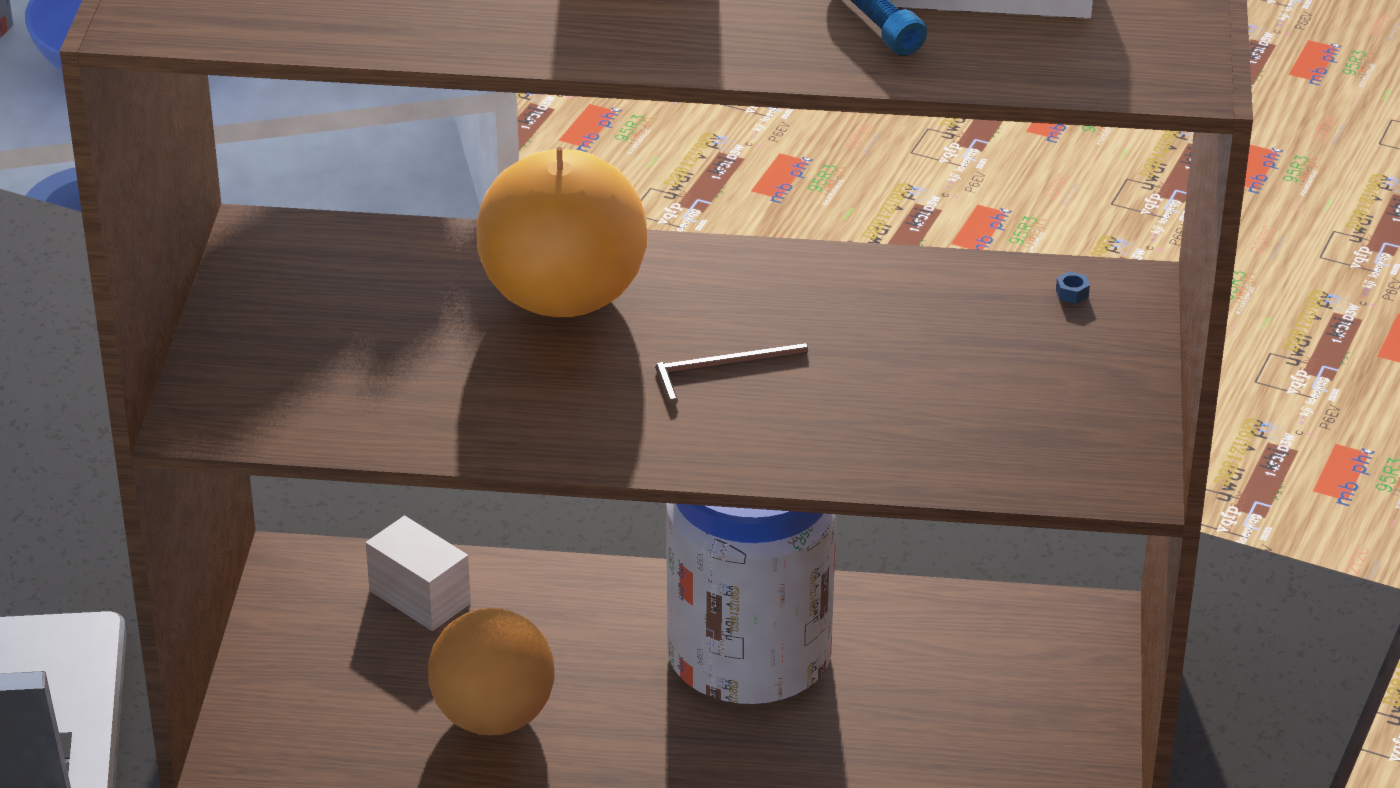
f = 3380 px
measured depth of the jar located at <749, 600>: 1.49 meters.
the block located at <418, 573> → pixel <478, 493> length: 0.11 meters.
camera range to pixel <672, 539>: 1.50 meters.
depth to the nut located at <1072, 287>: 1.46 meters.
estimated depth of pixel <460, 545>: 1.62 meters.
